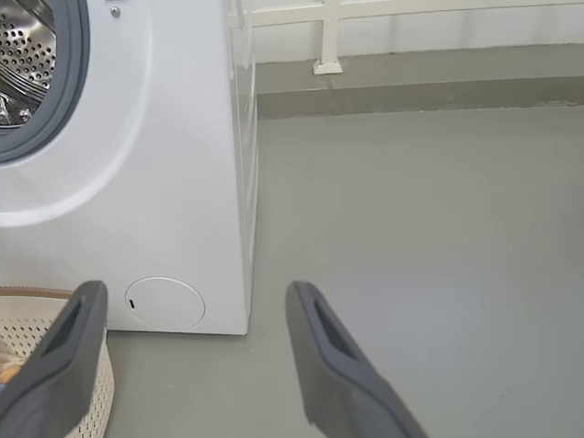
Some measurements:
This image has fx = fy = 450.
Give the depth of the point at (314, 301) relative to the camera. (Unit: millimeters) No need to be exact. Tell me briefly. 94mm.
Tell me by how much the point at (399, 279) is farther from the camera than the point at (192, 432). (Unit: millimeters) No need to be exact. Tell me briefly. Looks like 212mm.
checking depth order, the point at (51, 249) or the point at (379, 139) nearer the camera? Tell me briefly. the point at (51, 249)
